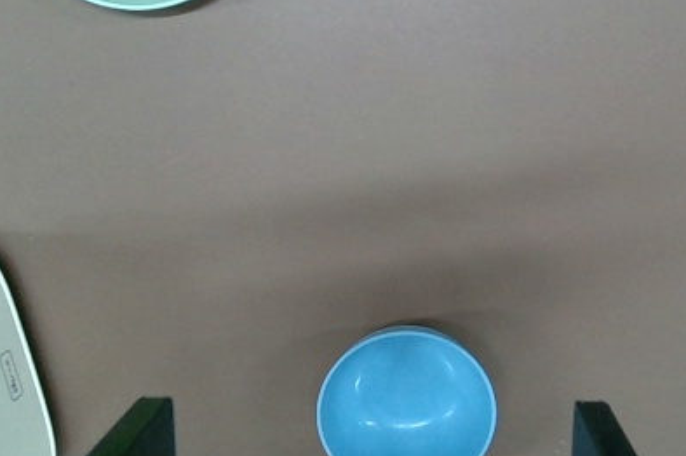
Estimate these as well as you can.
How far away along the pointing direction is the blue bowl at <408, 401> from the gripper fingertips? Measure in centimeters. Format: JSON
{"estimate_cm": 36.6}

